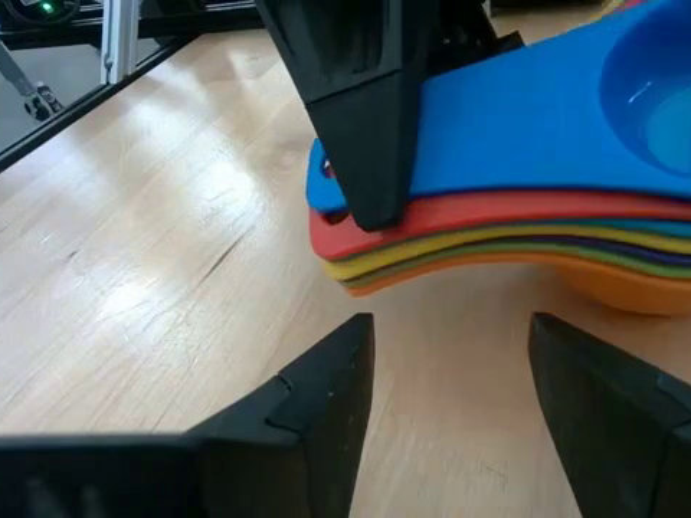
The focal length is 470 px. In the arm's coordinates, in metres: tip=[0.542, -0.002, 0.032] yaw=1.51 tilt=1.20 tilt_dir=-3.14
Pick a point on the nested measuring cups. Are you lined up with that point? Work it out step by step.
Nested measuring cups: pixel (649, 216)
Where the gripper would land if lowered vertically: (475, 418)
Error right in the picture ~ 0.040 m
Error up in the picture ~ 0.003 m
Picture right, in the arm's axes = (cos(yaw), sin(yaw)) = (cos(1.51), sin(1.51)) = (0.061, 0.998)
Picture up, in the arm's axes = (-sin(yaw), cos(yaw)) = (-0.998, 0.061)
Move = error right * picture right + error up * picture up = 0.040 * (0.061, 0.998) + 0.003 * (-0.998, 0.061) = (-0.001, 0.040) m
New position = tip + move = (0.542, -0.002) + (-0.001, 0.040) = (0.541, 0.038) m
Distance to move = sqrt((-0.001)**2 + 0.040**2) = 0.040 m
Lined up (within 0.02 m)? 0.040 >= 0.02, so no
